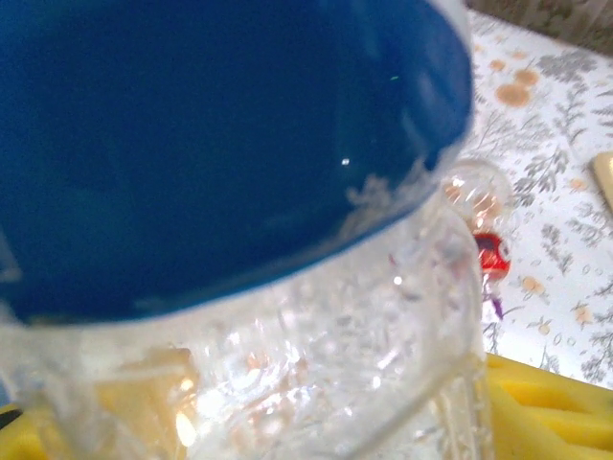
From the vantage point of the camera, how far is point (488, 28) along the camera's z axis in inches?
20.77

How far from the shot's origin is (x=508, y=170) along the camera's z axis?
0.41m

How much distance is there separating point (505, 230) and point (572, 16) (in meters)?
0.41

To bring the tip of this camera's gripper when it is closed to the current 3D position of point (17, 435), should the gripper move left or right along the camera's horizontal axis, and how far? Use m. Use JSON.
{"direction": "left", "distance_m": 0.048}

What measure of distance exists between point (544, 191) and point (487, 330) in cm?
17.3

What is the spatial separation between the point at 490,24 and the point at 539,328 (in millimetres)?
440

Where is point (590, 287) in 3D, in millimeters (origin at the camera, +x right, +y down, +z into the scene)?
(259, 52, 340)

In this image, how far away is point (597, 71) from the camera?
47.8 cm

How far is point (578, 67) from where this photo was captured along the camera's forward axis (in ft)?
1.58

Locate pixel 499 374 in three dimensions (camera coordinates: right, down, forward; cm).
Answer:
(3.8, 2.9, 7.4)

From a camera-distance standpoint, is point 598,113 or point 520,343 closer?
point 520,343

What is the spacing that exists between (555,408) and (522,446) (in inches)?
0.42

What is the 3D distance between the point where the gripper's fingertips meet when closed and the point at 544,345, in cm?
30.7

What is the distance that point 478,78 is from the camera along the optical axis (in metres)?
0.48

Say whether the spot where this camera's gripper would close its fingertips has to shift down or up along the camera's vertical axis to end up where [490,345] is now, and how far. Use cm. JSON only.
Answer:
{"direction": "down", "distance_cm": 6.5}

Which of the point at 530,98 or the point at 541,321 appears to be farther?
the point at 530,98

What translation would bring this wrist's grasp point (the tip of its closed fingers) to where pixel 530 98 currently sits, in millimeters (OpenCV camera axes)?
(272, -199, 366)

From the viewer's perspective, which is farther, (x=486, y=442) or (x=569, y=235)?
(x=569, y=235)

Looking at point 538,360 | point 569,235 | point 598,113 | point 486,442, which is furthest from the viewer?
point 598,113

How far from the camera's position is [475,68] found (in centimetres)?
48.7

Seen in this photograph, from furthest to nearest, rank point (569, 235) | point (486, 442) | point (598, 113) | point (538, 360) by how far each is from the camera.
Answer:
1. point (598, 113)
2. point (569, 235)
3. point (538, 360)
4. point (486, 442)

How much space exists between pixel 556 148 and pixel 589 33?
10.58 inches

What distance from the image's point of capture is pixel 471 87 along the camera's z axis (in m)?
0.48

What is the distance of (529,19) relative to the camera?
0.58 m

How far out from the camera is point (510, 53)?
1.645ft

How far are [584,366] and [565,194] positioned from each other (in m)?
0.18

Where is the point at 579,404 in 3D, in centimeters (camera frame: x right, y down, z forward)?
(4.6, 3.0, 6.3)
